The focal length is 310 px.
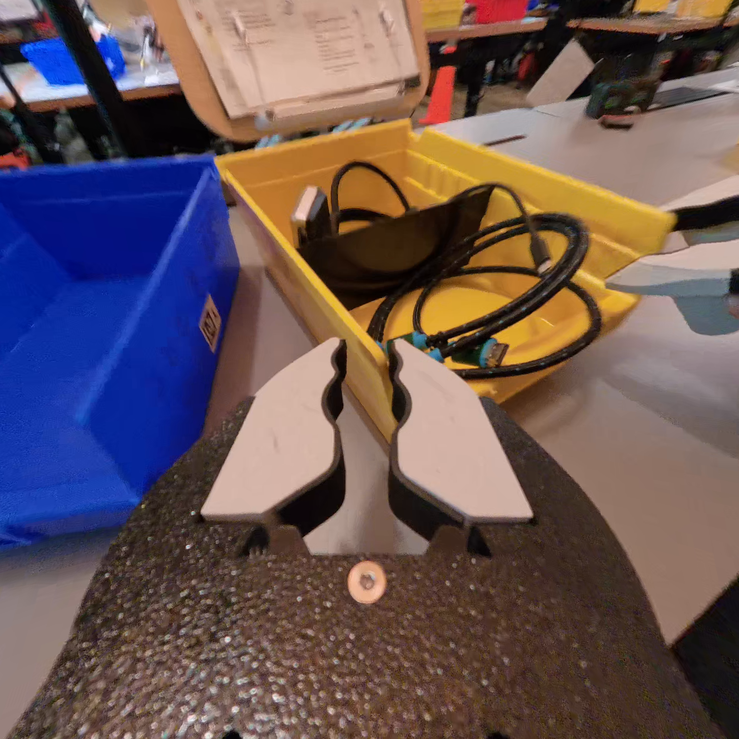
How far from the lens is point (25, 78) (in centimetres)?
129.6

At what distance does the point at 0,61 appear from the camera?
7.284 feet

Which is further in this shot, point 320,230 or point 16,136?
point 16,136

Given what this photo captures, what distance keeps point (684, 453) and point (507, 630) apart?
0.24 m

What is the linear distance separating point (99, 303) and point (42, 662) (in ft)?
0.97

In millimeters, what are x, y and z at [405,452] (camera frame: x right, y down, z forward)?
(9, 20, 75)

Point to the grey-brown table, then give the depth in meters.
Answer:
[619, 460], 0.200 meters

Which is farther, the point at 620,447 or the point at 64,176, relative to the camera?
the point at 64,176

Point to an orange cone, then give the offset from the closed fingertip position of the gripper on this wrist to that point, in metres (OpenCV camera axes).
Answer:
[442,94], offset (0.676, -2.554, 2.745)

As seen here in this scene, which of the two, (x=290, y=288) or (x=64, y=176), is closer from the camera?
(x=290, y=288)

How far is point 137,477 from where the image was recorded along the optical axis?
14.0 centimetres

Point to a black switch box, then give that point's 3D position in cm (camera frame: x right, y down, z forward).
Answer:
(310,214), at (-4.1, -10.8, 21.6)

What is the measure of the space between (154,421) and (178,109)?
70.25 inches

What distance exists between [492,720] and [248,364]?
257 mm

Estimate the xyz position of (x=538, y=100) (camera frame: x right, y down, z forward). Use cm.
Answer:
(150.5, -239.8, 276.5)

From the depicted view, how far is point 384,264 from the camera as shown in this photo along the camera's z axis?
274 millimetres

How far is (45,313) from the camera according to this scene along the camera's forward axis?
1.011 ft

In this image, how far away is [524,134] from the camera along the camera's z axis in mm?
628

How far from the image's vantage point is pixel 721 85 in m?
0.85

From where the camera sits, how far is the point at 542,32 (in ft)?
12.45

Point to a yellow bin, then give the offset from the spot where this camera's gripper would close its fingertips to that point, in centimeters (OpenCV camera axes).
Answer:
[460, 160], offset (8.8, -19.1, 15.6)

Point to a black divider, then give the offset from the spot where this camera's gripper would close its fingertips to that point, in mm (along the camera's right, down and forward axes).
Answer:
(400, 239), offset (26, -99, 120)

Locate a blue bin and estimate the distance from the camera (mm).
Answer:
[100, 320], 301 mm
